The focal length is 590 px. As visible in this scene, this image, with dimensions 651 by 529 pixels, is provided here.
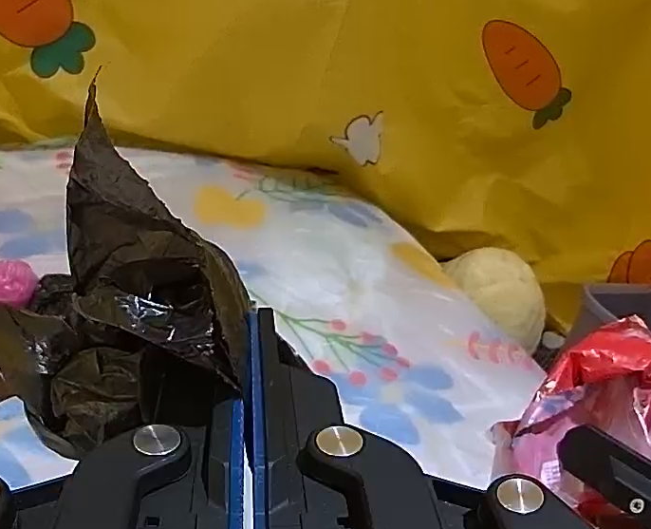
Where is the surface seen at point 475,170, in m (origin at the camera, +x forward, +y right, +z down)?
(0.698, 0.189, -0.113)

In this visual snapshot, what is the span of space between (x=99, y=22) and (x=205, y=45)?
0.349 ft

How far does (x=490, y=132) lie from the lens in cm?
67.3

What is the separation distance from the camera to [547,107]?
675 mm

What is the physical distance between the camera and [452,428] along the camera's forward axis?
0.360 m

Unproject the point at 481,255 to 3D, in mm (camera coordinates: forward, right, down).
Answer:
(622, 172, -6)

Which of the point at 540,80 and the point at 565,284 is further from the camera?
the point at 565,284

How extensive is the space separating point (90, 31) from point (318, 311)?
323 mm

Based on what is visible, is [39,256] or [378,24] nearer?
[39,256]

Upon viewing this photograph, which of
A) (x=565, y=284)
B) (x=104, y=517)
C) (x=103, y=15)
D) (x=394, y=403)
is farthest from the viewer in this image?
(x=565, y=284)

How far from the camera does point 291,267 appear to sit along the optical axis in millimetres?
450

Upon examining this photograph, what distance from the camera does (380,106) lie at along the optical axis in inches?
20.78

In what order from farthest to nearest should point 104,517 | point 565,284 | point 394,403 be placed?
point 565,284 → point 394,403 → point 104,517

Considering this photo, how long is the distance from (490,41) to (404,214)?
22.3 cm

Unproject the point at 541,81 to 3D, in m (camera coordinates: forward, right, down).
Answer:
(0.650, 0.271, -0.214)

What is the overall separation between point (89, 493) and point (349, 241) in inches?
17.35

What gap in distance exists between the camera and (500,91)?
649 millimetres

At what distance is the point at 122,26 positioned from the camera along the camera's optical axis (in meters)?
0.460

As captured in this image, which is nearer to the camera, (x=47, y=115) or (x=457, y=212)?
(x=47, y=115)

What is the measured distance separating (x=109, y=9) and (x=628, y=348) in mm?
476

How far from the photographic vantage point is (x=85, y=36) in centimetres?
46.5

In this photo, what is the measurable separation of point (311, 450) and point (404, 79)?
529 millimetres

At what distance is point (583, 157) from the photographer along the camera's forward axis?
0.716 m
